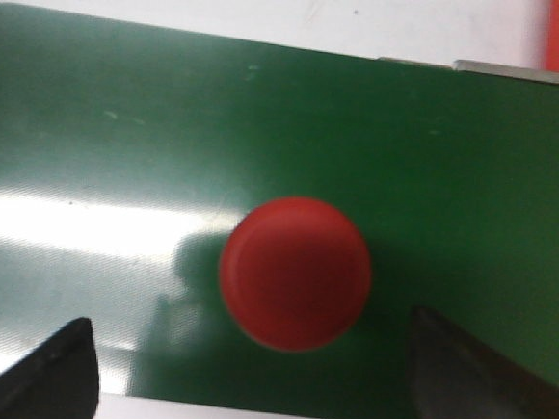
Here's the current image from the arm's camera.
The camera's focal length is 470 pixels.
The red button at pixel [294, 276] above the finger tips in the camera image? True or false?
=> True.
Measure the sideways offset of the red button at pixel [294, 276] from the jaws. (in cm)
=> 1.0 cm right, approximately.
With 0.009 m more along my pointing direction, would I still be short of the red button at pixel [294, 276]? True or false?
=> true
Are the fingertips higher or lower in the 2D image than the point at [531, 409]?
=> The fingertips are higher in the 2D image.
